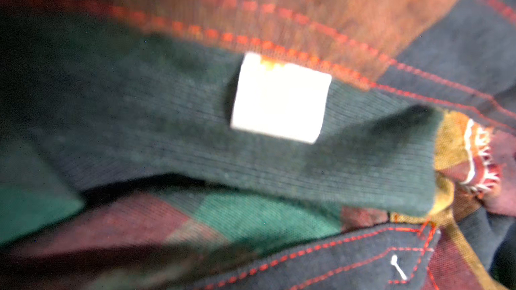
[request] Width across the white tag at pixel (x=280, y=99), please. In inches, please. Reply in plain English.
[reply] 0.9 inches, roughly.
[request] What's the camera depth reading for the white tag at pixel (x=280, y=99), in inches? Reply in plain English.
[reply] 2.3 inches or so.
